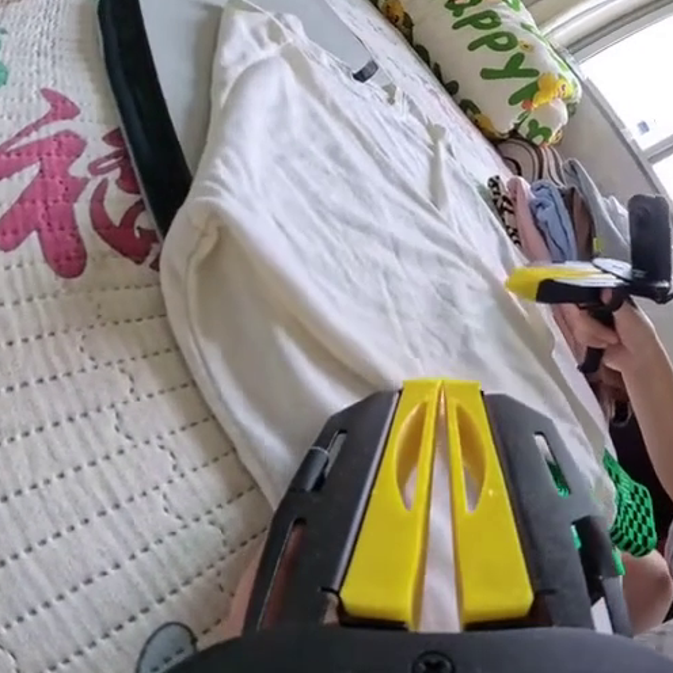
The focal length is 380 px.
> How much extra distance from the camera does pixel (109, 388) have compared with pixel (566, 646)?
66 mm
> Which is farther from the spot the photo was taken from, pixel (315, 552) or pixel (116, 410)?
pixel (116, 410)
> i need the depth for pixel (186, 584)
86 mm
> How much distance lies between pixel (116, 410) and pixel (186, 584), point to point?
50 mm
> Pixel (566, 646) from pixel (433, 232), distance?
261 mm
